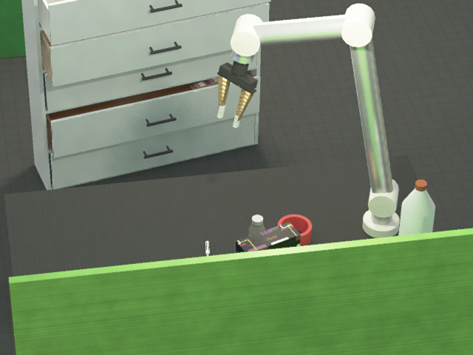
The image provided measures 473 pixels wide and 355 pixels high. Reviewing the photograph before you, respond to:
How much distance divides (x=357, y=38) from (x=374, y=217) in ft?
1.987

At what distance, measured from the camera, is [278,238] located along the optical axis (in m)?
4.227

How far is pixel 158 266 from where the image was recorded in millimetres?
3667

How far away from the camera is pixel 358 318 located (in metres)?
3.881

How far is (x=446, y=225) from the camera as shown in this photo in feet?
18.311

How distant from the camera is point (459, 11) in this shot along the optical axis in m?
6.628

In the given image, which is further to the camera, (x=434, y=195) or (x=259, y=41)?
(x=434, y=195)

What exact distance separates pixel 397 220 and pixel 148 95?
4.876 feet

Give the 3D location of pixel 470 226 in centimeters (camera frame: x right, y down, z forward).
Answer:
(80.4, 16.9, 558.0)

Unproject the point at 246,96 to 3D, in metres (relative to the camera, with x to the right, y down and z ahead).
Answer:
(0.027, -0.217, 4.356)

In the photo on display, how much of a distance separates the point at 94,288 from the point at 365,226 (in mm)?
1111

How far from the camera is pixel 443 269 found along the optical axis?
3.828 meters

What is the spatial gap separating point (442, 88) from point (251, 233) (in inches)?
79.29

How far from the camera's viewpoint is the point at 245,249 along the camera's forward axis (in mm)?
4191

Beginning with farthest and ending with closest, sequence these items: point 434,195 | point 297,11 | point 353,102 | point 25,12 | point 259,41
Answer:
point 297,11, point 353,102, point 434,195, point 25,12, point 259,41

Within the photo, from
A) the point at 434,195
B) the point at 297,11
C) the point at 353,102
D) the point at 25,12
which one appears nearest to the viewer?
the point at 25,12

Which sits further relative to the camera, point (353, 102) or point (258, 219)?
point (353, 102)

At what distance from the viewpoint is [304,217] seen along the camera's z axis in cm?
452.6

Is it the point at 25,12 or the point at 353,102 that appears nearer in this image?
the point at 25,12

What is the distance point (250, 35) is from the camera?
4.227 m

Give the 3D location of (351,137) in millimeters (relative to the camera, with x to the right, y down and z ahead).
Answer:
(422, -148, 5962)

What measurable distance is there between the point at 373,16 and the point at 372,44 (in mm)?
71

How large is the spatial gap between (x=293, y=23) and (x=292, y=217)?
606 millimetres
